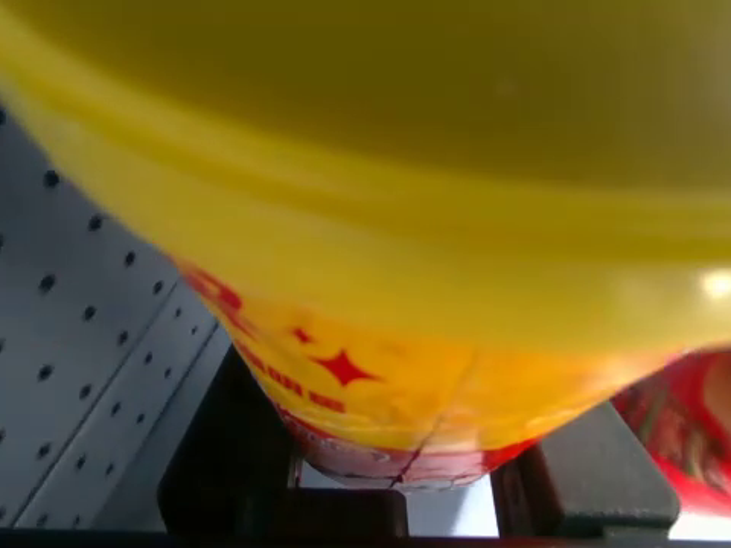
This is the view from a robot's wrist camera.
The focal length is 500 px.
[request] So is point (3, 355) further from the camera than 23 centimetres, would you say? True or false?
[reply] false
[request] As seen in the photo, which lies farther from the camera: point (38, 515) or point (31, 232)?
[reply] point (38, 515)
[request] Distance from point (54, 353) to point (17, 238) (centimeters)? A rough figure will do. Spell it out.
[reply] five centimetres
[request] Is it more than 54 centimetres from the camera to point (168, 425)? True or false?
[reply] false
[request] What is the depth value of point (15, 518) (centimeters)? A rough figure will do. Spell it out.
[reply] eighteen centimetres
[request] Tell me the distance from the viewpoint to point (17, 238). In centimeters, please. A rough figure will do. Spell it out.
[reply] fourteen centimetres
